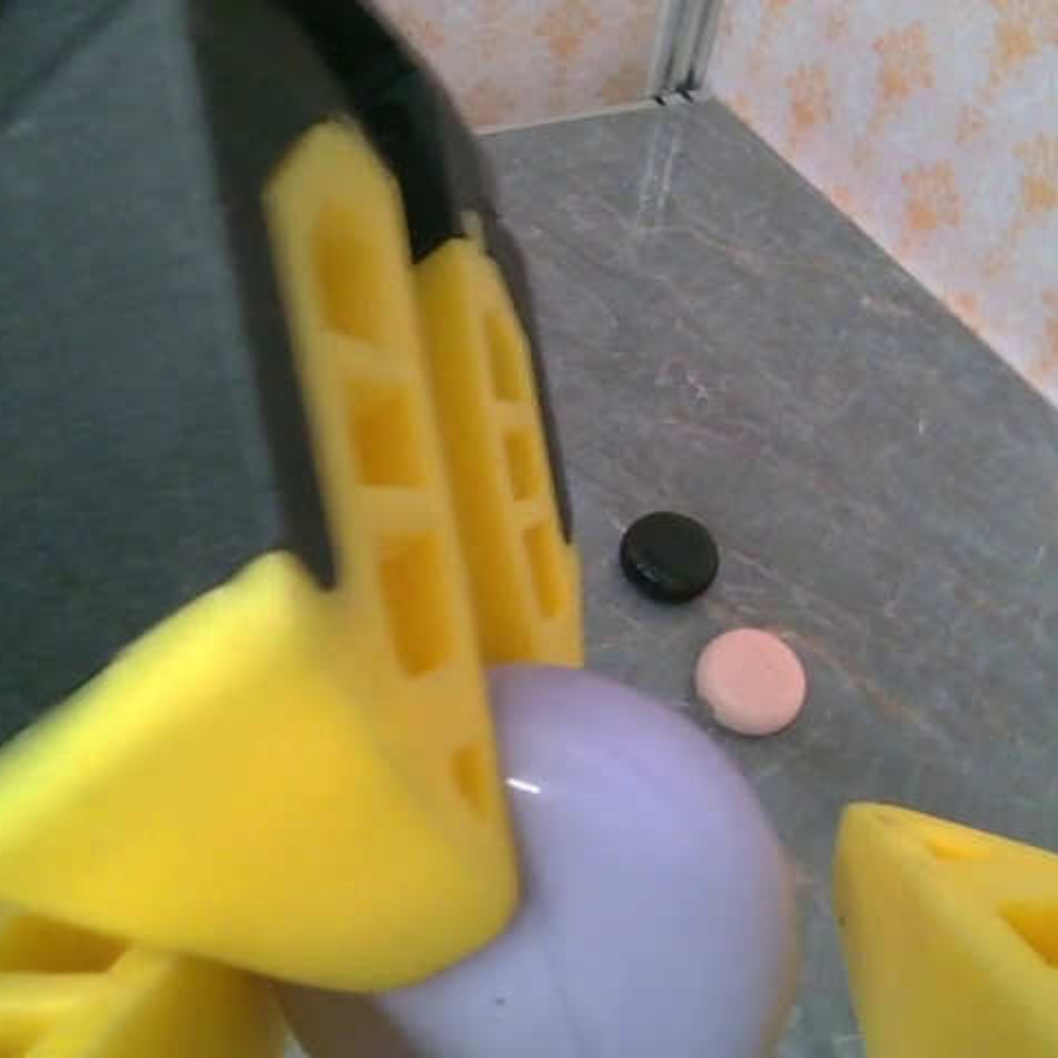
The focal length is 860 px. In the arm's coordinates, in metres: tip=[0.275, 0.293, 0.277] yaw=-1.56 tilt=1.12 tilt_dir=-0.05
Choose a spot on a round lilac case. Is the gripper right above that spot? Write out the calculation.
Round lilac case: at (646, 946)
Where the gripper would land: (578, 845)
Error right in the picture ≈ 0.004 m
Error up in the picture ≈ -0.014 m
Picture right, in the arm's axes = (cos(yaw), sin(yaw)) = (cos(-1.56), sin(-1.56)) = (0.011, -1.000)
Picture up, in the arm's axes = (-sin(yaw), cos(yaw)) = (1.000, 0.011)
Move = error right × picture right + error up × picture up = 0.004 × (0.011, -1.000) + (-0.014) × (1.000, 0.011) = (-0.014, -0.004) m
Target = tip + move = (0.275, 0.293) + (-0.014, -0.004) = (0.261, 0.289) m
Distance to move = √((-0.014)² + (-0.004)²) = 0.015 m
Lined up (within 0.02 m)? 0.015 < 0.02, so yes
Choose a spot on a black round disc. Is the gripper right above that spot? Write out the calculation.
Black round disc: at (666, 549)
Where the gripper would land: (578, 845)
Error right in the picture ≈ 0.075 m
Error up in the picture ≈ 0.219 m
Picture right, in the arm's axes = (cos(yaw), sin(yaw)) = (cos(-1.56), sin(-1.56)) = (0.011, -1.000)
Picture up, in the arm's axes = (-sin(yaw), cos(yaw)) = (1.000, 0.011)
Move = error right × picture right + error up × picture up = 0.075 × (0.011, -1.000) + 0.219 × (1.000, 0.011) = (0.220, -0.073) m
Target = tip + move = (0.275, 0.293) + (0.220, -0.073) = (0.495, 0.220) m
Distance to move = √(0.220² + (-0.073)²) = 0.232 m
Lined up (within 0.02 m)? 0.232 ≥ 0.02, so no
